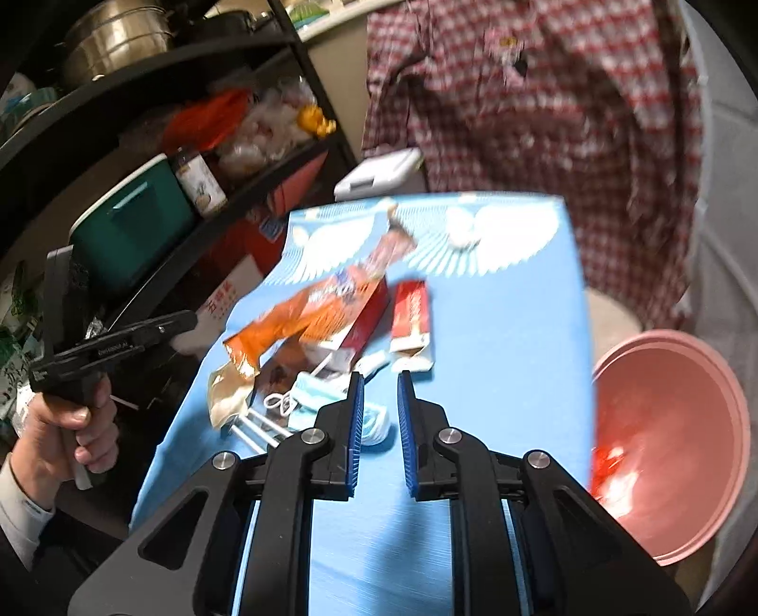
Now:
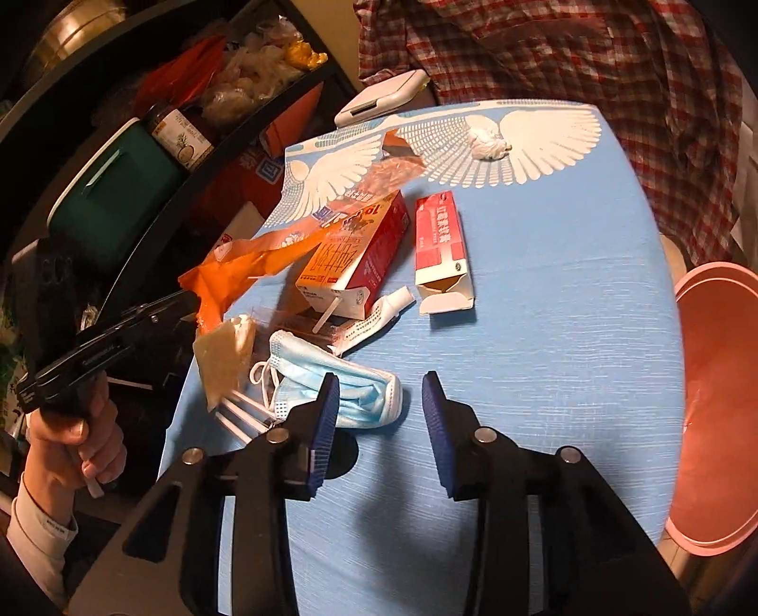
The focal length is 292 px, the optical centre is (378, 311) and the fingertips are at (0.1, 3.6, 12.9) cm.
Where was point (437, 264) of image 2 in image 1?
[408, 335]
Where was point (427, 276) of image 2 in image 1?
[399, 344]
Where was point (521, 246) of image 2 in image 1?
[474, 325]
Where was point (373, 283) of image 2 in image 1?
[358, 346]
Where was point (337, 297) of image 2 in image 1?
[330, 354]
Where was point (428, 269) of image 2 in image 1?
[400, 339]
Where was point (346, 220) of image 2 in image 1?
[342, 293]
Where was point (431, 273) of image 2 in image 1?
[402, 342]
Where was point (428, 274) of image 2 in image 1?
[400, 342]
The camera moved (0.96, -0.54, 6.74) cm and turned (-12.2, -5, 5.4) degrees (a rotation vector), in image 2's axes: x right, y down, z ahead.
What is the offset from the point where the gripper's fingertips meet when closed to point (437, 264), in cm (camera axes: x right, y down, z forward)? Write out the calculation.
Match in image 1: (408, 335)
Lens distortion: small
Without the rotation = (408, 335) rotated by (12.2, 5, -5.4) degrees = (434, 268)
Disparity in y = 268 − 264 = 4 px, too small to triangulate
Depth by eye ≈ 18.2 cm
Right of the camera = (x − centre x) × depth ÷ focal length = (437 − 378) × 18.2 ÷ 292 = 3.7 cm
Down from the camera = (y − centre y) × depth ÷ focal length = (264 − 311) × 18.2 ÷ 292 = -2.9 cm
From the fingertips = (right, down, depth) − fingertips = (3.7, -2.9, 18.2) − (0.1, 3.6, 12.9) = (3.6, -6.5, 5.3) cm
Would closing now pinch that exact spot? no
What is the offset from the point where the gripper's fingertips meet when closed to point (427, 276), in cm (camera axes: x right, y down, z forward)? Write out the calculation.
Match in image 1: (399, 344)
Lens distortion: small
Without the rotation = (399, 344) rotated by (12.2, 5, -5.4) degrees = (425, 278)
Disparity in x = 425 − 427 = -2 px, too small to triangulate
Depth by eye ≈ 18.1 cm
Right of the camera = (x − centre x) × depth ÷ focal length = (427 − 378) × 18.1 ÷ 292 = 3.0 cm
Down from the camera = (y − centre y) × depth ÷ focal length = (276 − 311) × 18.1 ÷ 292 = -2.2 cm
From the fingertips = (right, down, depth) − fingertips = (3.0, -2.2, 18.1) − (0.1, 3.6, 12.9) = (2.9, -5.8, 5.2) cm
Would closing now pinch that exact spot? no
